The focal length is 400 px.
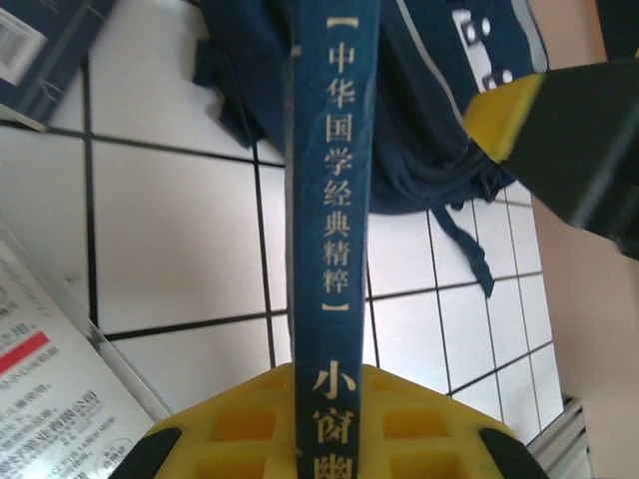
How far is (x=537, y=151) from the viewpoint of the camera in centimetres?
14.3

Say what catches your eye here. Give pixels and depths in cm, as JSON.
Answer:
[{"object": "navy book", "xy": [329, 201], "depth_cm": 5.1}, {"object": "tiles", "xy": [170, 239], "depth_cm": 21.5}, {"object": "white packet", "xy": [40, 380], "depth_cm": 16.6}, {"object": "backpack", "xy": [420, 130], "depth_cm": 28.8}]

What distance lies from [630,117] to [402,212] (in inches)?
8.46

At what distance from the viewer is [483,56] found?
41.7 cm

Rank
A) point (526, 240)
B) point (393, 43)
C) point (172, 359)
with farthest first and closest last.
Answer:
point (526, 240) > point (393, 43) > point (172, 359)

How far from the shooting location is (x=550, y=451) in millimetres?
508

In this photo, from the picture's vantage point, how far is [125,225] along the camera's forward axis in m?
0.201

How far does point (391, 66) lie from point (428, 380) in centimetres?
26.4

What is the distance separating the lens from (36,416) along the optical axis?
164 millimetres

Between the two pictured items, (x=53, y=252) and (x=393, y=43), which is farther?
(x=393, y=43)

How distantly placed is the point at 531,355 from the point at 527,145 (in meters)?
0.461

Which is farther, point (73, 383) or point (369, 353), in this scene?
point (369, 353)

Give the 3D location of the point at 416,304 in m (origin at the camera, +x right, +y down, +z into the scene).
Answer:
(0.090, 0.057, 0.359)

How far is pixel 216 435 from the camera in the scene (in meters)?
0.069

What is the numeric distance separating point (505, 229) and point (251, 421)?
0.517 m

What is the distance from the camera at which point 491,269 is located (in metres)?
0.470

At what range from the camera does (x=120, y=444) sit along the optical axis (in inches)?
7.17

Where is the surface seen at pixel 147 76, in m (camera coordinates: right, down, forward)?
(-0.096, -0.093, 0.220)
